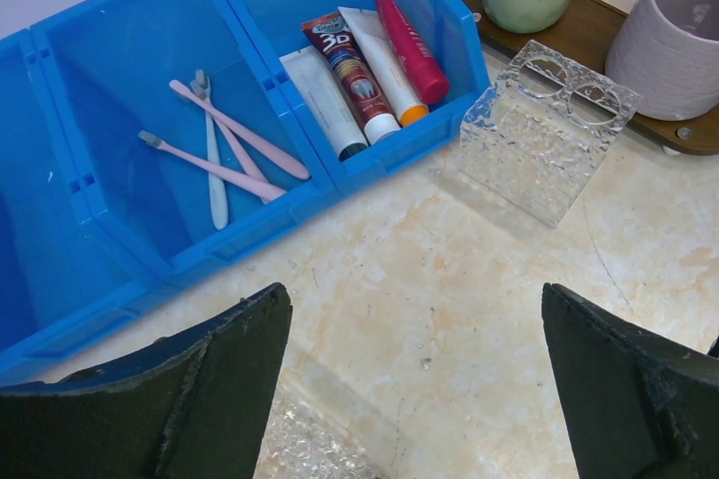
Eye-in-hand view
gripper approach offset of the long blue plastic compartment bin located at (104,239) (centimeters): 10.9
TCP lateral offset to the tray located at (583,34) (centimeters): right by 16.0
the long blue plastic compartment bin located at (104,239) side relative to gripper (left/right): left
remaining TCP advance to the tray located at (583,34) (centimeters): 33.3
